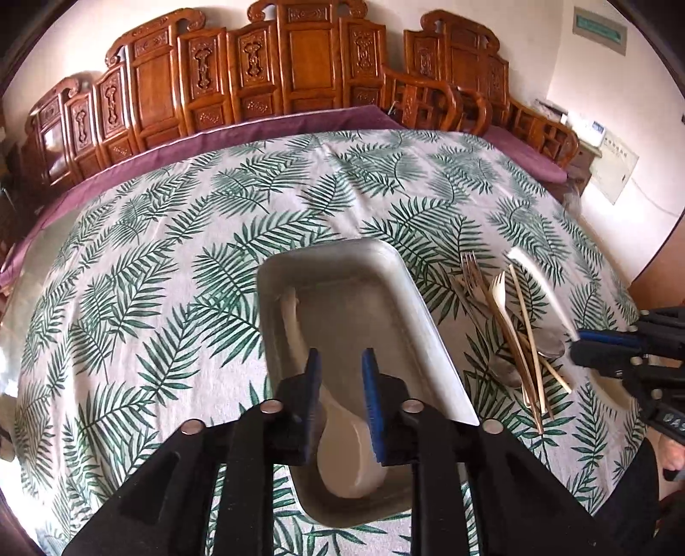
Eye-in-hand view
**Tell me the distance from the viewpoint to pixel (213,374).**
206 millimeters

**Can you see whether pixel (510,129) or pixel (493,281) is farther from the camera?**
pixel (510,129)

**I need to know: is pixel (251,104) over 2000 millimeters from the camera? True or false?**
false

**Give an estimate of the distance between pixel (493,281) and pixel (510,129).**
1521 millimeters

